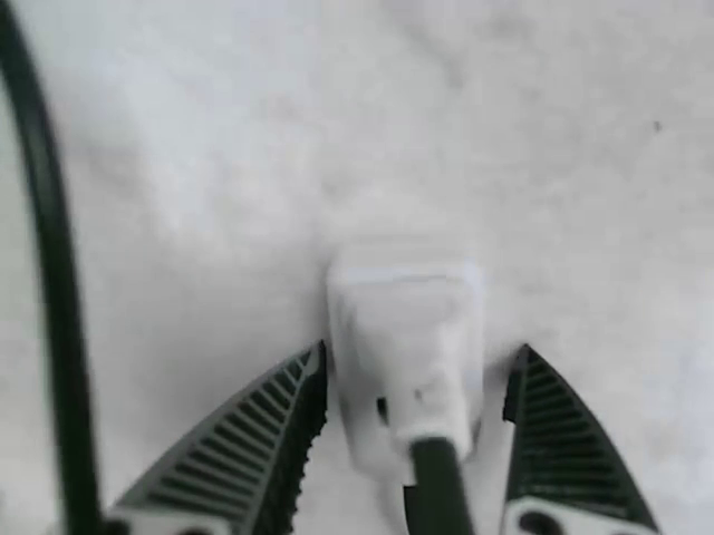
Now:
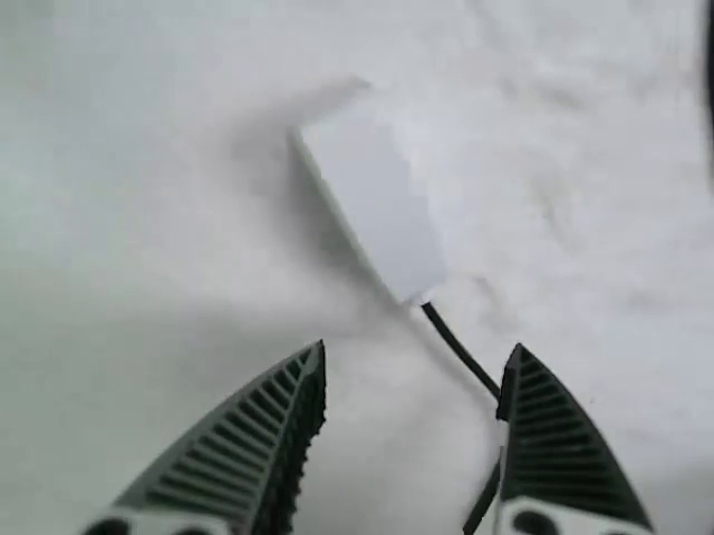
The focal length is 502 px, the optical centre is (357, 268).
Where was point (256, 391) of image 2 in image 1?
on the gripper
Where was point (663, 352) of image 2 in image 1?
out of view
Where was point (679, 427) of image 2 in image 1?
out of view
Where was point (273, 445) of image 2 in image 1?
on the gripper
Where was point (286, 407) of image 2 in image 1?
on the gripper
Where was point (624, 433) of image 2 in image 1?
out of view
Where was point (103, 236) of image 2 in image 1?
out of view
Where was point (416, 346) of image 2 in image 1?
out of view
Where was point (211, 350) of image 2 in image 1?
out of view
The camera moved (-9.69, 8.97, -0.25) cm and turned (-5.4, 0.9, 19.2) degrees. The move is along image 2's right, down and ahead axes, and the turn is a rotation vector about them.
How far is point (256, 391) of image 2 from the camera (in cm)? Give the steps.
Same point in image 1: it moves with the camera, so can't triangulate
Depth ≈ 10.7 cm
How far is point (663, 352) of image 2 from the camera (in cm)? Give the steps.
Same point in image 1: out of view, so can't triangulate
Depth ≈ 17.9 cm
